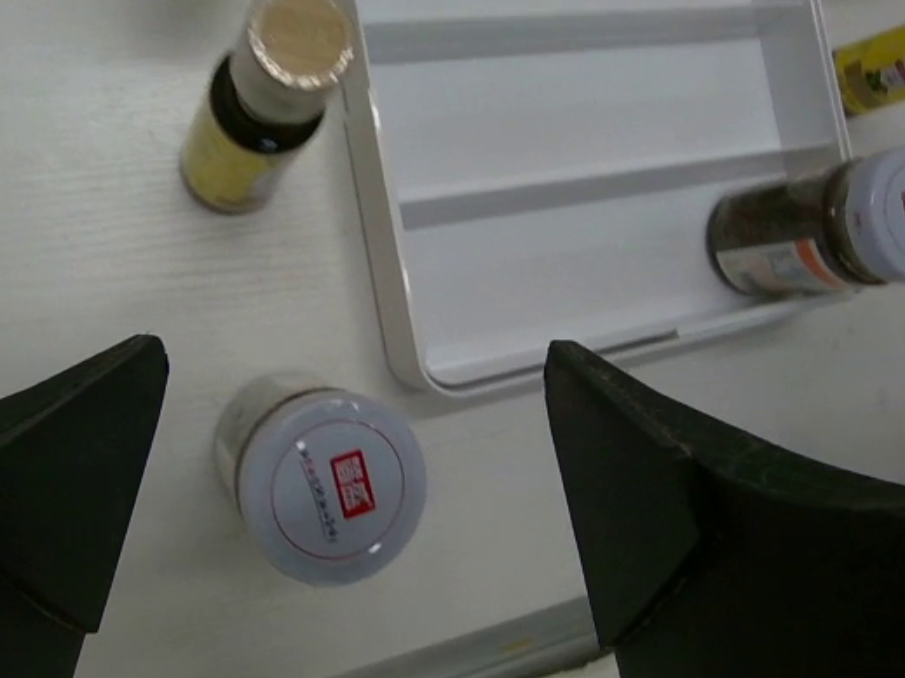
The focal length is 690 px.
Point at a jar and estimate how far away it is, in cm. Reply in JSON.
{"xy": [855, 225], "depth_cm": 29.5}
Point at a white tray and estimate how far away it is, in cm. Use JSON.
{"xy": [591, 60], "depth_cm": 36.9}
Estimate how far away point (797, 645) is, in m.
0.063
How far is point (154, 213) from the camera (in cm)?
29.7
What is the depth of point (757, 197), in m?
0.355
